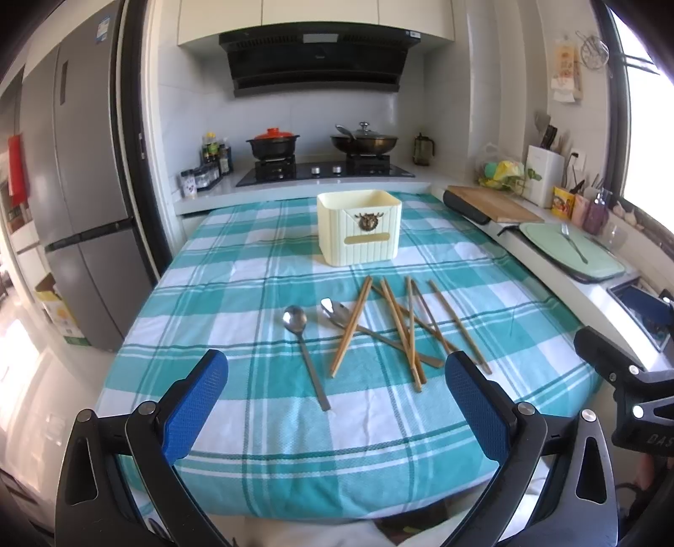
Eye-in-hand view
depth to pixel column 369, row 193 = 0.588 meters
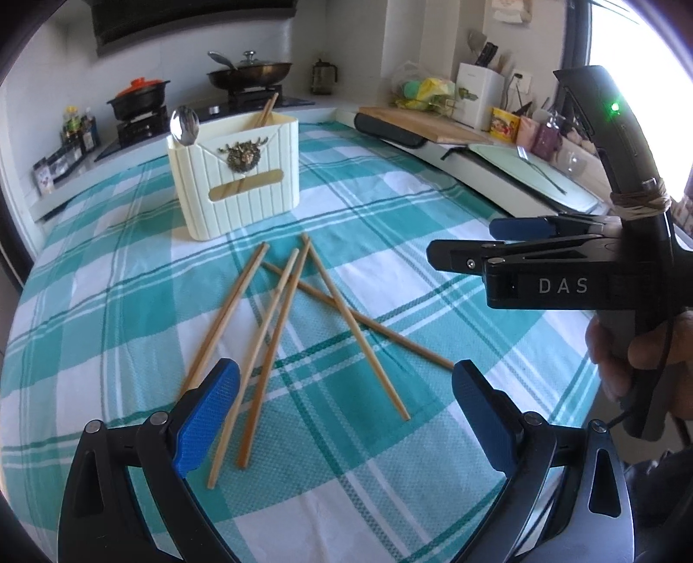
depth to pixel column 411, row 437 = 0.163 meters
